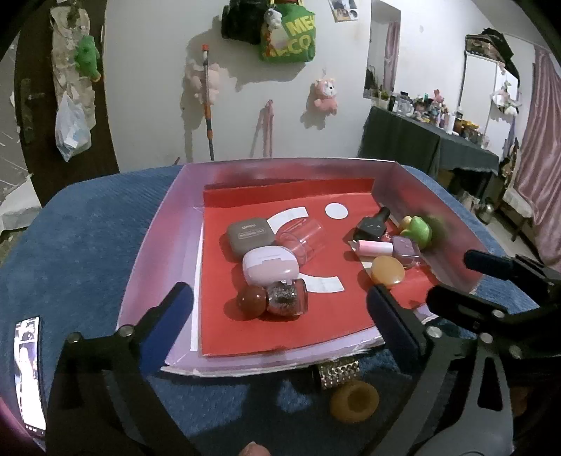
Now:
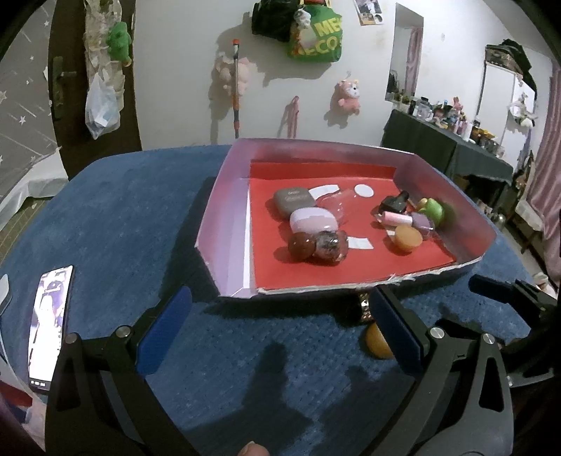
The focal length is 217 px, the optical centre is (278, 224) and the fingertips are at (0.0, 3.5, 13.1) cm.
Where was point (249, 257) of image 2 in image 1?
[198, 312]
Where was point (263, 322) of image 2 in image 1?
[214, 389]
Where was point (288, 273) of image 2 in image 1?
[238, 334]
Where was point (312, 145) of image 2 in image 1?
[276, 163]
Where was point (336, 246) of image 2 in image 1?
[293, 301]
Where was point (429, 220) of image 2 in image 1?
[413, 244]
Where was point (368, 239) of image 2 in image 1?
[339, 278]
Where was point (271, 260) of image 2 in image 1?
[221, 317]
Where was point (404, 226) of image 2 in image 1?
[383, 257]
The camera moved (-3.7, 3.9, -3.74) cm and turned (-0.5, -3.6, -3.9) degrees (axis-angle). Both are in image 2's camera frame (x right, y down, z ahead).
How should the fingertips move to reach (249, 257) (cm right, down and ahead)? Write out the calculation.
Same point in image 1: (198, 312)
Lens distortion: too large to triangulate
Depth ~ 21.4 cm
Right of the camera = (x - centre x) * depth / focal length = (249 - 278) * 21.4 / 217 = -2.9 cm
Down from the camera = (y - centre y) * depth / focal length = (257 - 224) * 21.4 / 217 = 3.3 cm
Offset = (right, down, depth) - fingertips = (-2.9, 3.3, 21.4) - (0.0, 3.5, 13.1) = (-2.9, -0.2, 8.3) cm
Between the fingers? no
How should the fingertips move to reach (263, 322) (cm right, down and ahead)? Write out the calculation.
Same point in image 1: (214, 389)
Lens distortion: too large to triangulate
Depth ~ 16.3 cm
Right of the camera ~ -1.2 cm
Down from the camera ~ 8.0 cm
Offset = (right, down, depth) - fingertips = (-1.2, 8.0, 16.3) - (0.0, 3.5, 13.1) = (-1.2, 4.5, 3.2) cm
Between the fingers? no
